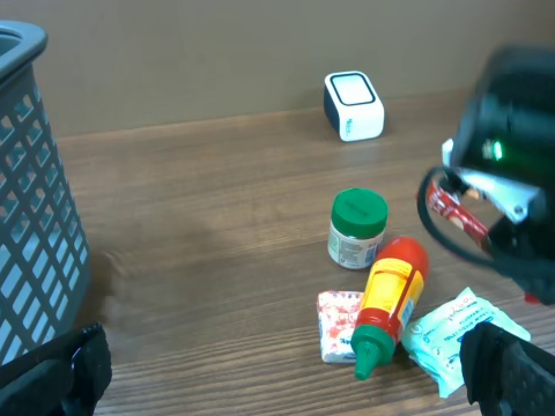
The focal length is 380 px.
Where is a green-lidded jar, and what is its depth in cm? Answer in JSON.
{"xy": [361, 206], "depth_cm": 44.8}
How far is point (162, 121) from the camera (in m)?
0.756
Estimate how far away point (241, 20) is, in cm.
66.9
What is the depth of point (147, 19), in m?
0.633
